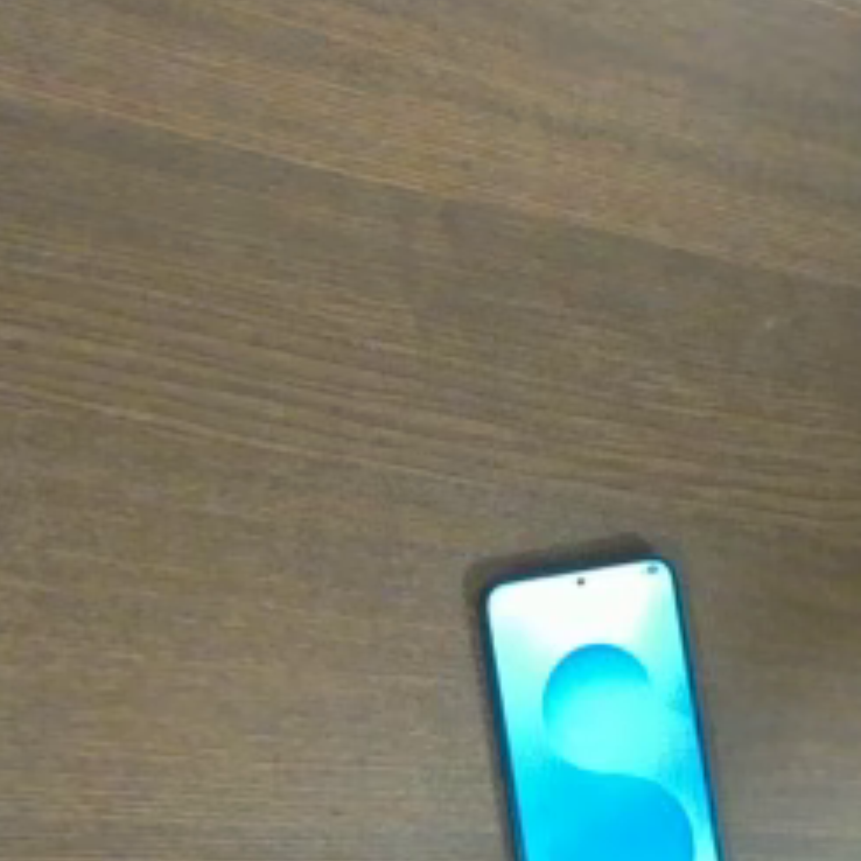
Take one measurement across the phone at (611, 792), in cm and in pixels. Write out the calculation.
True size ≈ 7.5 cm
Edges: (511, 808), (708, 778)
Apparent size = sqrt((708 - 511)^2 + (808 - 778)^2) = 199 px
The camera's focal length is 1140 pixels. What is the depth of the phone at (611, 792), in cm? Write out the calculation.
Distance = focal length * true size / apparent size = 1140 * 7.5 / 199 = 43.0 cm
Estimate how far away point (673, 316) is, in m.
0.44
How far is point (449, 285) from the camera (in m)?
0.42
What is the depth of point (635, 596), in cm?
41.5
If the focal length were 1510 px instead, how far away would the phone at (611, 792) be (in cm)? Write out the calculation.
Distance = focal length * true size / apparent size = 1510 * 7.5 / 199 = 56.9 cm
